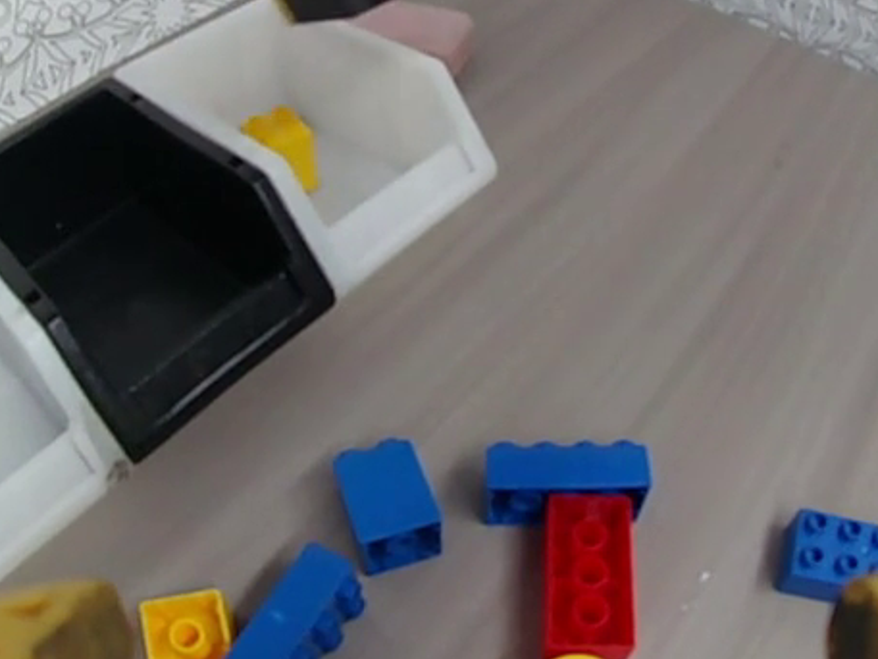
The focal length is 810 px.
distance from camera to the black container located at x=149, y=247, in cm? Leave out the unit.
41.9

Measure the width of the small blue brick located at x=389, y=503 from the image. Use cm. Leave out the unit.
3.1

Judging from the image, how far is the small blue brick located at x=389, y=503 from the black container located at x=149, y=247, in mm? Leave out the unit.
220

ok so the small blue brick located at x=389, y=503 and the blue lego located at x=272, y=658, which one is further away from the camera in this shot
small blue brick

